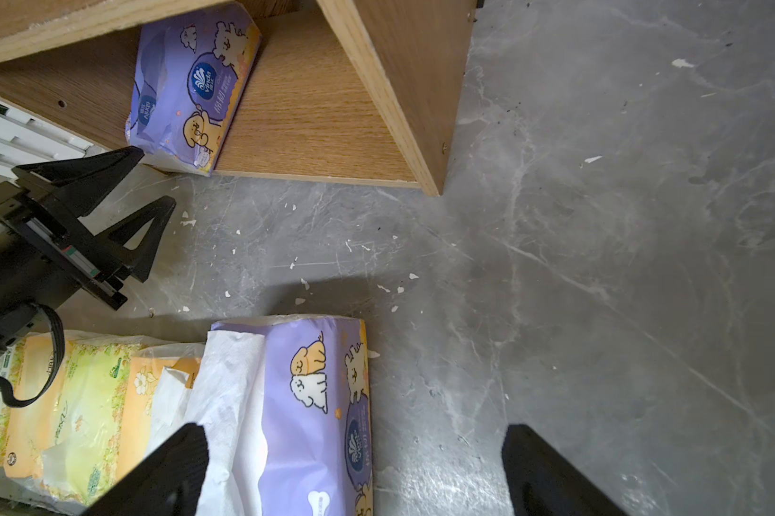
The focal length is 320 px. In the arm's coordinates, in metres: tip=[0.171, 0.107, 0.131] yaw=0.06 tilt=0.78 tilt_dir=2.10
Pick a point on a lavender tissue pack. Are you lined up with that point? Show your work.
Lavender tissue pack: pixel (199, 47)
Spot straight below the gripper: (432, 383)
Error right in the image ≈ -0.167 m
Error up in the image ≈ 0.246 m
Image right, in the arm's axes = (cos(yaw), sin(yaw)) = (cos(0.06), sin(0.06)) = (0.998, 0.060)
Image up, in the arm's axes = (-sin(yaw), cos(yaw)) = (-0.060, 0.998)
Move = error right · image right + error up · image up = -0.167 · (0.998, 0.060) + 0.246 · (-0.060, 0.998) = (-0.181, 0.235) m
Target = tip + move = (0.171, 0.107) + (-0.181, 0.235) = (-0.010, 0.342) m
Length of the move = √((-0.181)² + 0.235²) = 0.297 m
Lined up (within 0.02 m)? 0.297 ≥ 0.02, so no
